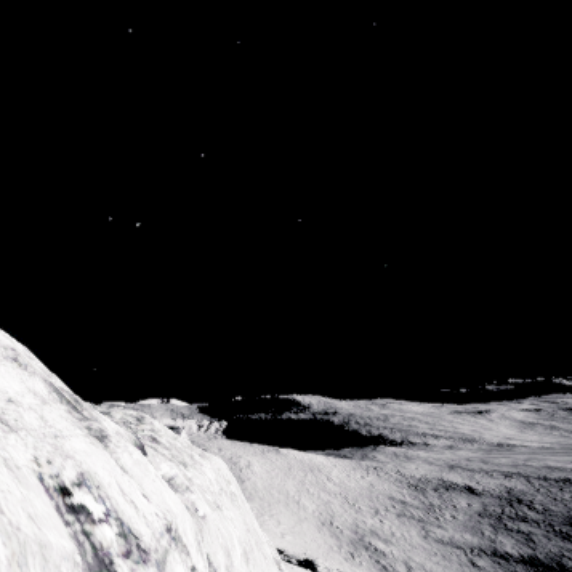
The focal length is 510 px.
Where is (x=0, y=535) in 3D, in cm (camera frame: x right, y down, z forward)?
(-141, 124, 237)

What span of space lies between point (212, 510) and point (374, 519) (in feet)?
244

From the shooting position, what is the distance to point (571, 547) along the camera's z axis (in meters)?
69.0

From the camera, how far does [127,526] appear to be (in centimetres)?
376

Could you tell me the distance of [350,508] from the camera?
3004 inches

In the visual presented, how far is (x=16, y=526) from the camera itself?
8.40 ft

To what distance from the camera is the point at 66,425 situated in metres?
4.27

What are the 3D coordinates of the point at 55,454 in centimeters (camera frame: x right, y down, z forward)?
(-177, 130, 372)

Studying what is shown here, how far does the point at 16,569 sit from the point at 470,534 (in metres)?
82.5

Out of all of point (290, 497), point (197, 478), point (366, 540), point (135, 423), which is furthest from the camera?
point (290, 497)

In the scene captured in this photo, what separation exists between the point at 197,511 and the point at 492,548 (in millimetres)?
75034

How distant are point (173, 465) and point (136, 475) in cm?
268

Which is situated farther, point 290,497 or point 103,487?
point 290,497

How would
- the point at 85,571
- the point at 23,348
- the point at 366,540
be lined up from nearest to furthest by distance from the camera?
the point at 85,571
the point at 23,348
the point at 366,540

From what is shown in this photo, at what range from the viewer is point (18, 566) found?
7.87 feet

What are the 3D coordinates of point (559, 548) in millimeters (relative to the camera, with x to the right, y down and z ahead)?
(34515, 33943, 68633)

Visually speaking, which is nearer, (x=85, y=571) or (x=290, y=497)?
(x=85, y=571)

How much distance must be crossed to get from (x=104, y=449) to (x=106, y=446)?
114mm

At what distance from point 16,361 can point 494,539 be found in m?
81.0

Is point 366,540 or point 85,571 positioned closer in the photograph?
point 85,571

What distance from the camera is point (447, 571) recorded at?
6128cm

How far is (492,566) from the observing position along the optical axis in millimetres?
63740

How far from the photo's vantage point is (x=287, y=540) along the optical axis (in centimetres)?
5719
